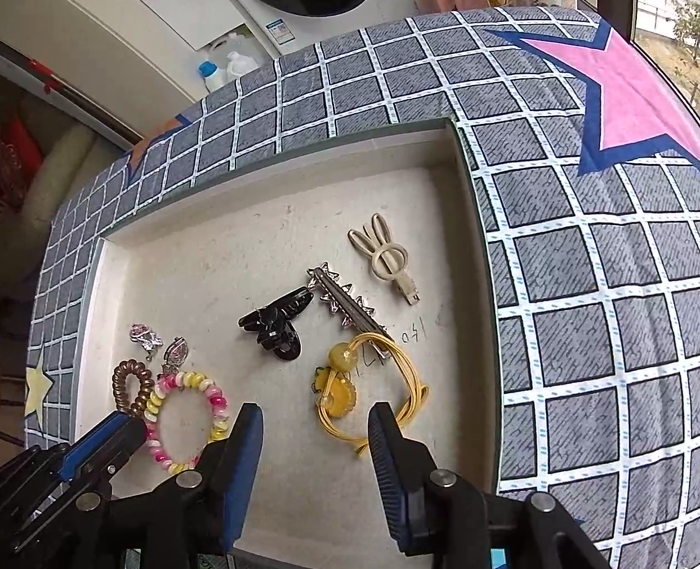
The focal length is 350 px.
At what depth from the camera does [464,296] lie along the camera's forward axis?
0.16 m

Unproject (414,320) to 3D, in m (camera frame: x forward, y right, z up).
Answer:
(0.162, 0.031, -0.017)

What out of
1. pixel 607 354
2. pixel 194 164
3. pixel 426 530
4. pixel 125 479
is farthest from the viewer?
pixel 194 164

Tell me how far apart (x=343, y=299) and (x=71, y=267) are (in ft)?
1.24

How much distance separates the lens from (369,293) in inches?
6.88

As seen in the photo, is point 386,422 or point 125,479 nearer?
point 386,422

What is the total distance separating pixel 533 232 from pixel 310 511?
181 mm

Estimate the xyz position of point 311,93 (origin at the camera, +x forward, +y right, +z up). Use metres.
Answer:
(0.252, -0.027, 0.157)

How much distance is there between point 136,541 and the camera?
5.2cm

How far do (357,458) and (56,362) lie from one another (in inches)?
14.60

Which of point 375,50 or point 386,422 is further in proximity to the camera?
point 375,50

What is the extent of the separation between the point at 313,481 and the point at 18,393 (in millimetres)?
2139

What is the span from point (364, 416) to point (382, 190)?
0.402 feet

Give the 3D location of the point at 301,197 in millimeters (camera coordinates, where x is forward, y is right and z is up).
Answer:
(213, -30, 55)

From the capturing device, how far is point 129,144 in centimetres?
105.9

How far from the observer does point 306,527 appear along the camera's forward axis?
145 millimetres

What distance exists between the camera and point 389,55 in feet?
0.78

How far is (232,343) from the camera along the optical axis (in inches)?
7.66

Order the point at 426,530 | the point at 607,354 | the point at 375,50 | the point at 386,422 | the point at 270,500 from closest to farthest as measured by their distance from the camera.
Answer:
1. the point at 426,530
2. the point at 386,422
3. the point at 607,354
4. the point at 270,500
5. the point at 375,50

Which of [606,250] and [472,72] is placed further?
[472,72]

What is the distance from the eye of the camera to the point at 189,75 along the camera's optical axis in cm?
98.3

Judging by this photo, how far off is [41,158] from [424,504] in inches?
68.65

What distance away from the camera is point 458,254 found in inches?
6.49
